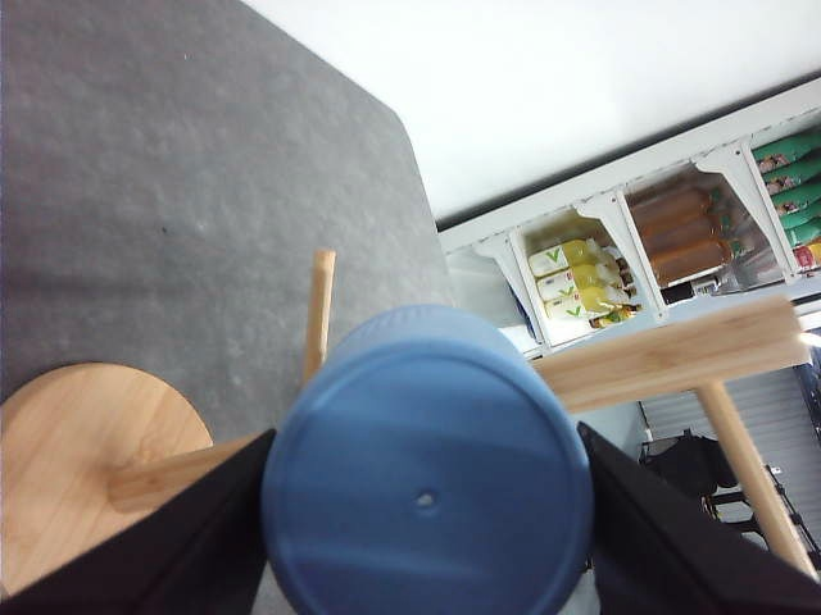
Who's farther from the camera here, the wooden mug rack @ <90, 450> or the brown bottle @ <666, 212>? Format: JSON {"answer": "brown bottle"}
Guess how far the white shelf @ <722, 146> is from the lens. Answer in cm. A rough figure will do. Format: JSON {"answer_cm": 149}
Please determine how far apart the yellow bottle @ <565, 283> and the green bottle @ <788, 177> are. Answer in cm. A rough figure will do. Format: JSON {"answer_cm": 64}
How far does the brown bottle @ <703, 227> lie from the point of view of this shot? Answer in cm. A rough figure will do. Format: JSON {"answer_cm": 165}
